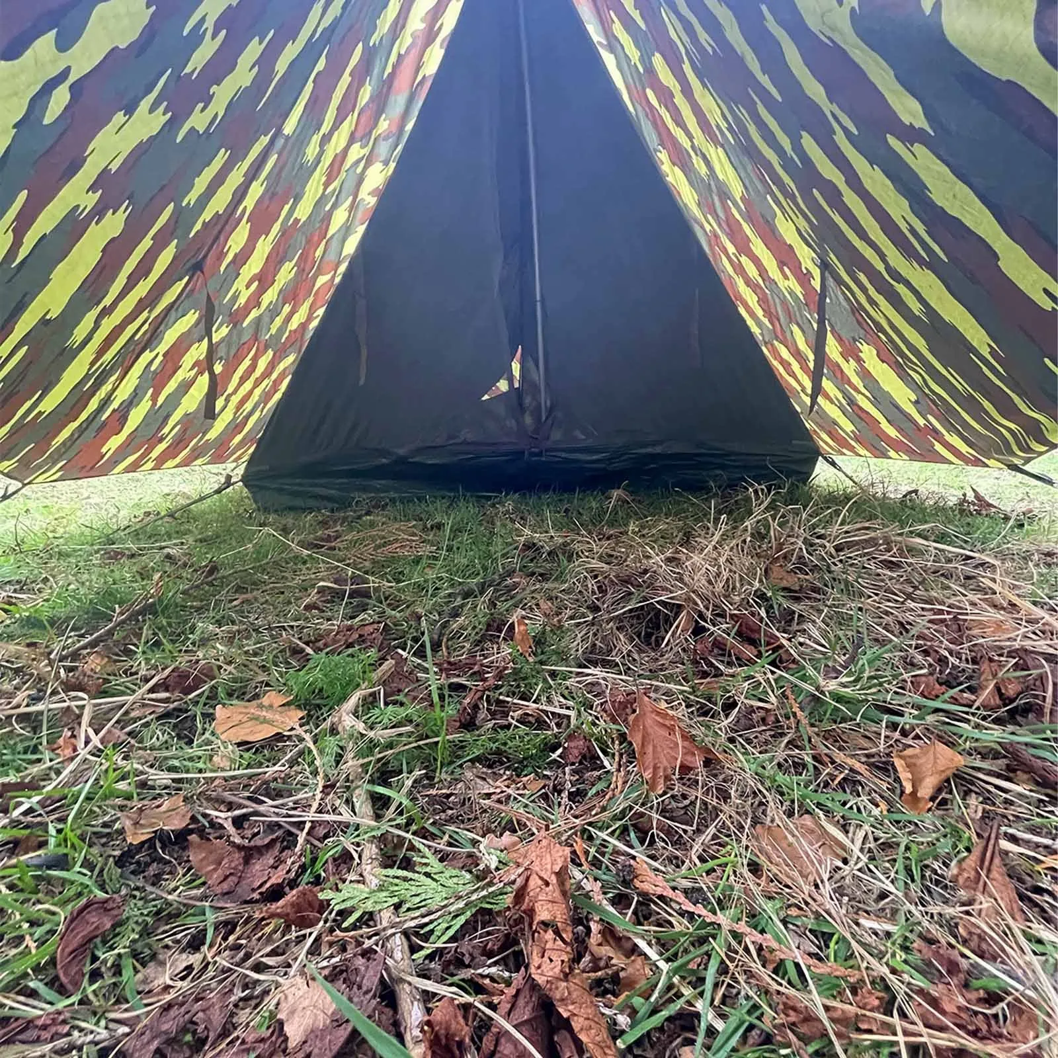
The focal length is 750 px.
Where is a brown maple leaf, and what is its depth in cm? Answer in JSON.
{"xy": [661, 744], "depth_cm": 66.2}
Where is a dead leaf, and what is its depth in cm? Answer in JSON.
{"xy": [986, 894], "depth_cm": 52.5}
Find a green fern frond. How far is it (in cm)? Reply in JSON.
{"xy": [420, 896], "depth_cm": 52.7}
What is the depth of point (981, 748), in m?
0.660
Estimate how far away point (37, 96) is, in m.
0.693
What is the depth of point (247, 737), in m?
0.705
